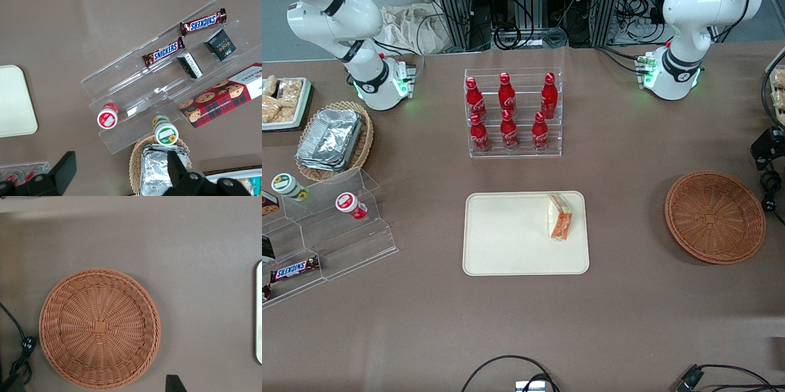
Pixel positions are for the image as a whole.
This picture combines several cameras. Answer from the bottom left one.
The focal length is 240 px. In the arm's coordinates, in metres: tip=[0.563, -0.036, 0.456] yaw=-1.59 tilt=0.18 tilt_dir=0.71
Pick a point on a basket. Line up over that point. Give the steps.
Basket: pixel (99, 327)
Spot straight below the gripper: (129, 315)
Gap right in the picture ≈ -0.075 m
Gap up in the picture ≈ -0.030 m
Picture right, in the arm's axes = (cos(yaw), sin(yaw)) = (cos(-1.59), sin(-1.59)) = (-0.019, -1.000)
Picture up, in the arm's axes = (-sin(yaw), cos(yaw)) = (1.000, -0.019)
Move = gap right * picture right + gap up * picture up = -0.075 * (-0.019, -1.000) + (-0.030) * (1.000, -0.019) = (-0.029, 0.076) m
Goal = tip + move = (0.563, -0.036) + (-0.029, 0.076) = (0.534, 0.040) m
Length of the move = sqrt((-0.029)^2 + 0.076^2) = 0.081 m
Already lined up (within 0.02 m)? 0.081 >= 0.02, so no
